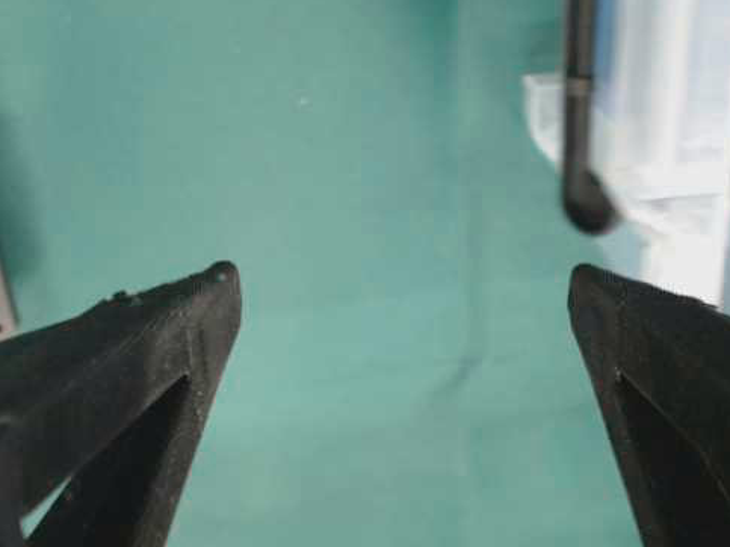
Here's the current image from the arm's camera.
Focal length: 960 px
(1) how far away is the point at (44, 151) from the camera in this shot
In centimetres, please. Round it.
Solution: 37 centimetres
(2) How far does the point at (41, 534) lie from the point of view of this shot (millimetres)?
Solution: 129 millimetres
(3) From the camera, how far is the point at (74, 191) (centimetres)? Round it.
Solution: 38 centimetres
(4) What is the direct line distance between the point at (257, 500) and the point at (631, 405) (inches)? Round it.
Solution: 14 inches
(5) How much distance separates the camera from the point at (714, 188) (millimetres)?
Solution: 226 millimetres
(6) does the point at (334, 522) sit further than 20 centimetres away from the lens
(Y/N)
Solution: Y
